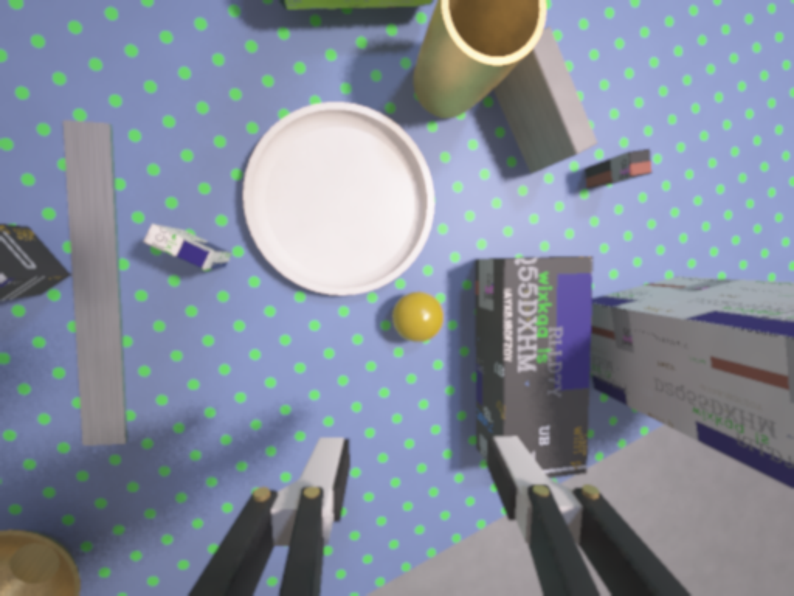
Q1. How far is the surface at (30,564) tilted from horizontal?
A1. 0 degrees

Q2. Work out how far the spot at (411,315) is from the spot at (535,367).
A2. 9.8 cm

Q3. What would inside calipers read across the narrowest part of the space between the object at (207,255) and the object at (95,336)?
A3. 3.9 cm

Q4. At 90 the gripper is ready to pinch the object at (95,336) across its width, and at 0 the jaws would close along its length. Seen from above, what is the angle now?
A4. 89 degrees

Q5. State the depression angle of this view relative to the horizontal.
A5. 79 degrees

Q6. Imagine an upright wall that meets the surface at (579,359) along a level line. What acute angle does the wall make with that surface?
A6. 90 degrees

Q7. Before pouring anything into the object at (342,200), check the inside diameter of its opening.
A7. 13.0 cm

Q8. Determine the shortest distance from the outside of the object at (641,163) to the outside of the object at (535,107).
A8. 3.3 cm

